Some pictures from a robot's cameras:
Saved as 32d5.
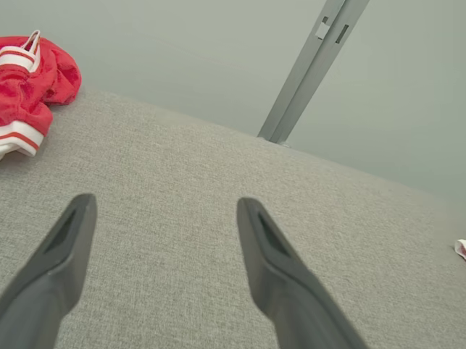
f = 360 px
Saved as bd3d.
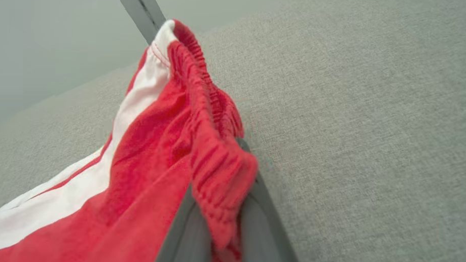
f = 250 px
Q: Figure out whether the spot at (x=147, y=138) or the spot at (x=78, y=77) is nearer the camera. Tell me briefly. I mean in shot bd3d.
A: I'd say the spot at (x=147, y=138).
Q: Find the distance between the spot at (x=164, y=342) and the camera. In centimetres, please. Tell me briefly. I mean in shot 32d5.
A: Its depth is about 18.3 cm.
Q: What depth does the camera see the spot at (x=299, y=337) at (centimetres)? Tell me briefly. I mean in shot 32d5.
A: Around 6.9 cm.
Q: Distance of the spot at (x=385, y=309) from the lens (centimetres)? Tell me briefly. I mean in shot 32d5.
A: It's about 27.7 cm away.
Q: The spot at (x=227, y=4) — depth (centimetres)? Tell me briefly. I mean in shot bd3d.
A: The spot at (x=227, y=4) sits about 59.8 cm away.
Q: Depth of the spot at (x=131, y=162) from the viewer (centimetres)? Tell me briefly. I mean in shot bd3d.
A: That's 13.9 cm.
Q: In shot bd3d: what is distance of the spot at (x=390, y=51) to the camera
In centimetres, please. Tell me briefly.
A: Estimated at 20.2 cm.
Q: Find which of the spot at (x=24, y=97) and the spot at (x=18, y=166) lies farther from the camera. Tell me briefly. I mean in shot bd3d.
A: The spot at (x=24, y=97) is farther.
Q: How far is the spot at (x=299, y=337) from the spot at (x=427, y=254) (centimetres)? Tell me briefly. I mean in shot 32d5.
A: Approximately 35.2 cm.
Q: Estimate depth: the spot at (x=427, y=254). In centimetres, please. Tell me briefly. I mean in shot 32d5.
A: I'd say 37.4 cm.
